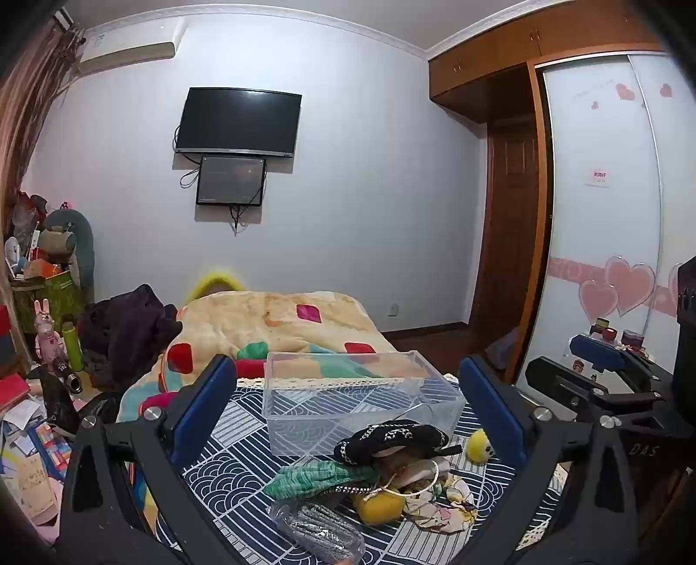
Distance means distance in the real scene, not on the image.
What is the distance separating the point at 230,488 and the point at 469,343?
7.590 feet

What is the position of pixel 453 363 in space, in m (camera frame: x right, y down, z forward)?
(0.777, 0.608, 1.795)

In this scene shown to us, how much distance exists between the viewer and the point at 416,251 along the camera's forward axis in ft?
6.700

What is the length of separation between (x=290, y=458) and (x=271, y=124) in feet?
5.320

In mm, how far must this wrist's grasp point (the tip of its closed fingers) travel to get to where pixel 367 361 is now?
340

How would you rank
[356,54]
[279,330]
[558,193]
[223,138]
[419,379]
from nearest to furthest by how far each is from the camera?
[419,379]
[279,330]
[558,193]
[223,138]
[356,54]

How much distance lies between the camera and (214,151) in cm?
125.9

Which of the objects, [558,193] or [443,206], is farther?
[443,206]

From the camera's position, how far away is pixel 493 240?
208.6cm

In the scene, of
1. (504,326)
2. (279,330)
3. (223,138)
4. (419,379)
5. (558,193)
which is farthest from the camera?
(504,326)

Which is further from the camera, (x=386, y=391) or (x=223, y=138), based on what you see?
(x=223, y=138)

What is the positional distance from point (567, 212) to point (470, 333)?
162.6cm

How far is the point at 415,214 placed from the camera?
1.962m

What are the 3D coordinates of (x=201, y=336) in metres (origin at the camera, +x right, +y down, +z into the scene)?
(-0.421, 0.159, 0.673)

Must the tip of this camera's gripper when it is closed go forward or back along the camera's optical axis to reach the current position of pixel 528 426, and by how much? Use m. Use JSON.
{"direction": "back", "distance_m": 0.069}

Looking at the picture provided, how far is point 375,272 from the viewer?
6.345ft

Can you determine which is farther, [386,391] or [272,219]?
[272,219]

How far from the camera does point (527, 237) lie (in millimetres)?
1754

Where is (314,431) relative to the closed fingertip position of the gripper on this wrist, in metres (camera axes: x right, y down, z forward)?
(-0.037, 0.135, 0.135)

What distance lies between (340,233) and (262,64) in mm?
1312

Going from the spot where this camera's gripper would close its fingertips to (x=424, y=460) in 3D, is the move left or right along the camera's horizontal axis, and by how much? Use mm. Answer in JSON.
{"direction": "right", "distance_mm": 76}

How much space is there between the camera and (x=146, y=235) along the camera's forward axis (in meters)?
1.250

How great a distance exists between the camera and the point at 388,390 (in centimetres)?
44.7

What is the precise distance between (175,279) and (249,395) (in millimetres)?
1359

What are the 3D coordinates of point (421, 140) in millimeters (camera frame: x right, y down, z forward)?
(574, -1106, 1839)

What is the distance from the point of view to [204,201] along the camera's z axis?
1.304 meters

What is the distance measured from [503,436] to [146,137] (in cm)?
187.7
